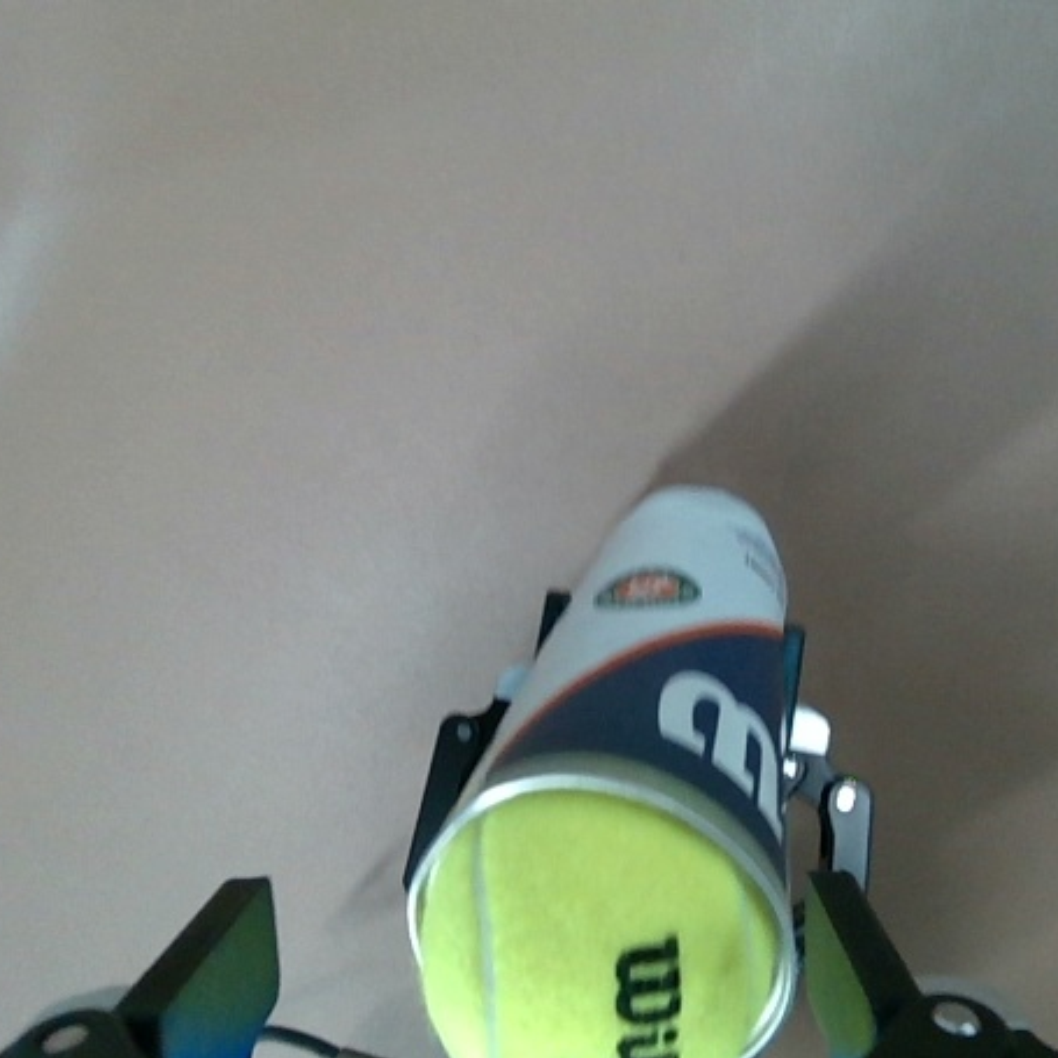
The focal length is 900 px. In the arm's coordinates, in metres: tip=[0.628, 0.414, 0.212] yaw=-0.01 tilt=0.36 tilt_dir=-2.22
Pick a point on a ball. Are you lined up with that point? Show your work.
Ball: at (610, 963)
Where the gripper would land: (544, 889)
Gap right in the image ≈ 0.015 m
Gap up in the image ≈ -0.003 m
Image right, in the arm's axes = (cos(yaw), sin(yaw)) = (cos(-0.01), sin(-0.01)) = (1.000, -0.010)
Image up, in the arm's axes = (-sin(yaw), cos(yaw)) = (0.010, 1.000)
Move = gap right × image right + gap up × image up = 0.015 × (1.000, -0.010) + (-0.003) × (0.010, 1.000) = (0.015, -0.003) m
New position = tip + move = (0.628, 0.414) + (0.015, -0.003) = (0.643, 0.411) m
Distance to move = √(0.015² + (-0.003)²) = 0.015 m
Lined up (within 0.02 m)? 0.015 < 0.02, so yes
